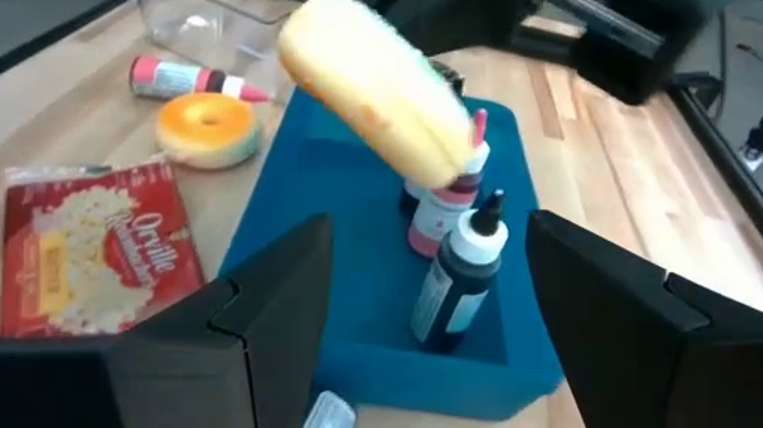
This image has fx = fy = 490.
what is distance of the donut near (207, 121) to the camera
Report lengths in mm.

399 millimeters.

How far should the jaws open to grab the donut near (207, 121) in mm?

79 millimeters.

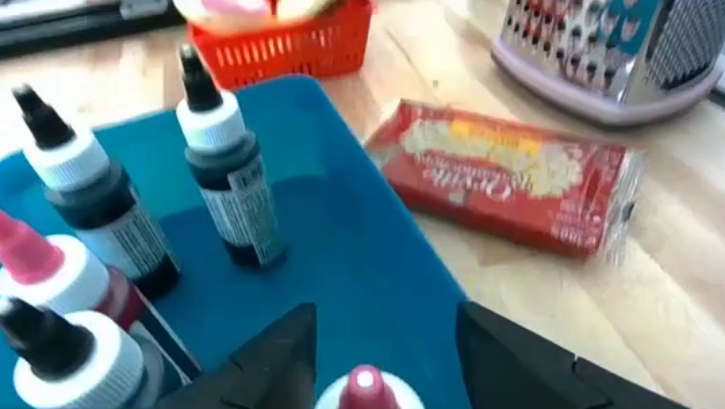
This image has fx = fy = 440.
what is distance of the small bottle near (92, 195) to the camera
Report lengths in mm.

189 millimeters.

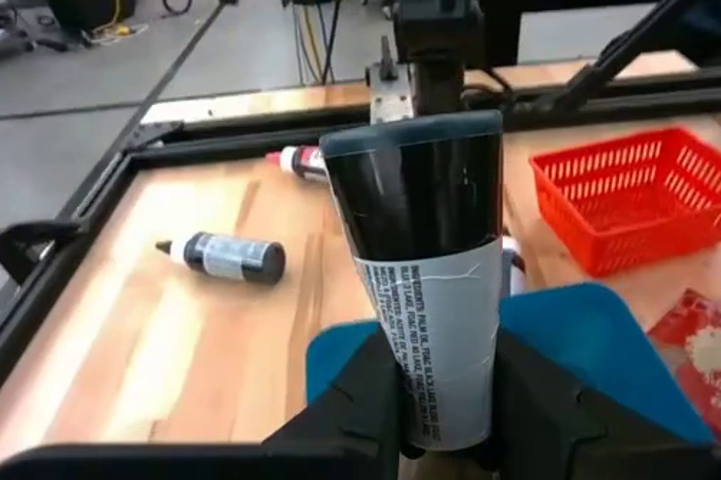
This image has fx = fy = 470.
what is distance of the bottle near (221, 256) to the camera
Report lengths in mm.

381 millimeters.

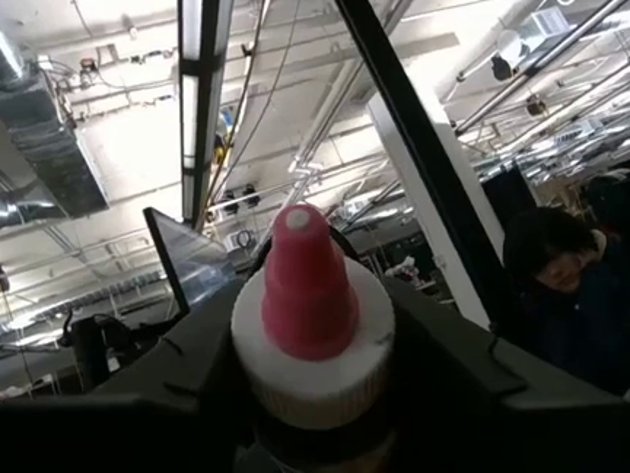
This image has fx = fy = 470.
what is distance of the pink cap to the camera
Report lengths in mm.

70 millimeters.

